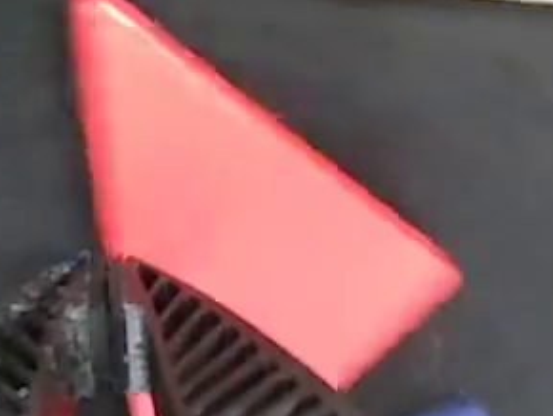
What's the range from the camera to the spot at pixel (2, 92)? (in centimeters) 11.4
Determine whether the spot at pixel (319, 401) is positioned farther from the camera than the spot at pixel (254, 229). no
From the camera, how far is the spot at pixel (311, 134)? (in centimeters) 12.5
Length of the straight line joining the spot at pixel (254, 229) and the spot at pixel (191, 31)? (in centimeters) 3.1
